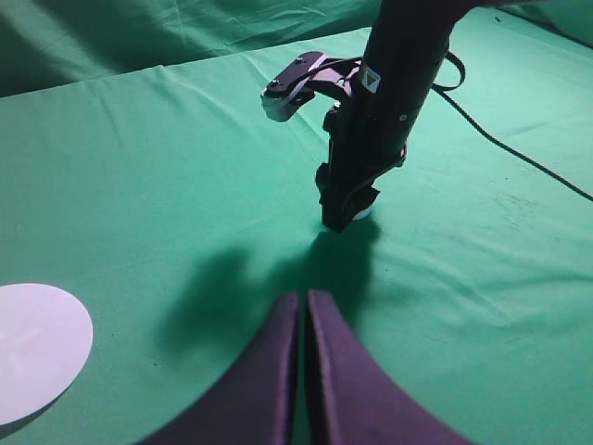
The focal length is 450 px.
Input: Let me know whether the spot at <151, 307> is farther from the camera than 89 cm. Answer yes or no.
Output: No.
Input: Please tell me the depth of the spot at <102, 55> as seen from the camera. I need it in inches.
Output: 26.3
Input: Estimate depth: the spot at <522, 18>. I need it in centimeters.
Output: 86.7
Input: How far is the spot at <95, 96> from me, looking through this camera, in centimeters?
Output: 61.5
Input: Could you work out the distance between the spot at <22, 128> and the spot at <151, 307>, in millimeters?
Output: 328
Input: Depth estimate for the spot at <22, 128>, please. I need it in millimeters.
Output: 556
